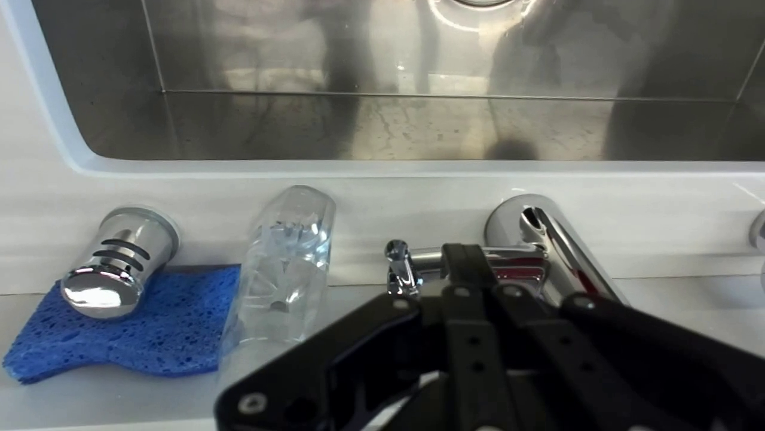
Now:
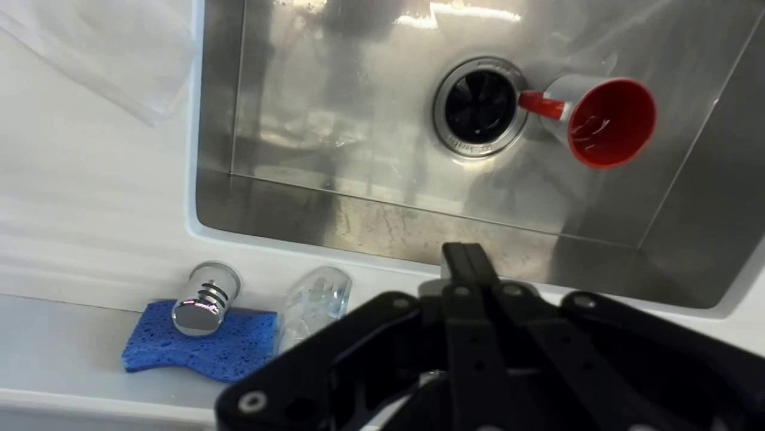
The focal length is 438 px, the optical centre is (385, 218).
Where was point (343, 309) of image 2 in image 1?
[326, 247]
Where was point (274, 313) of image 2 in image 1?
[237, 266]
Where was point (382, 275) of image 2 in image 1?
[378, 185]
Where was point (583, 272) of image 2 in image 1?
[671, 139]
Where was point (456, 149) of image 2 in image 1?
[467, 0]
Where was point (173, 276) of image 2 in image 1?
[81, 236]
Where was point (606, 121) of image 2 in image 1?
out of view
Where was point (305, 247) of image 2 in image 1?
[262, 164]
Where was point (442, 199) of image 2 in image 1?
[456, 76]
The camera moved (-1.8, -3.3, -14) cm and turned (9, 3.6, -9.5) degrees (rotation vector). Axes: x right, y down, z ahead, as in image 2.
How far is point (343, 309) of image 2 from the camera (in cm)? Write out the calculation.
Same point in image 1: (326, 247)
Lens distortion: small
With the camera's turn undone = (326, 247) rotated by (-9, -3.6, 9.5) degrees = (286, 305)
Shift in x = 286 - 343 = -57 px
Pixels from centre = 286 - 385 = -99 px
Depth = (focal length · move right - pixels from centre · move ahead) / shift = (438 · (-1.8) - (-99) · (-14)) / (-57) = (-788.4 - 1386) / (-57) = -2174.4 / (-57) = 38.1 cm
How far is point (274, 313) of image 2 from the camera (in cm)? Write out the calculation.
Same point in image 1: (237, 266)
Lens distortion: small
With the camera's turn undone = (237, 266) rotated by (-9, -3.6, 9.5) degrees = (189, 310)
Shift in x = 189 - 274 = -85 px
Pixels from centre = 189 - 385 = -196 px
Depth = (focal length · move right - pixels from centre · move ahead) / shift = (438 · (-1.8) - (-196) · (-14)) / (-85) = (-788.4 - 2744) / (-85) = -3532.4 / (-85) = 41.6 cm
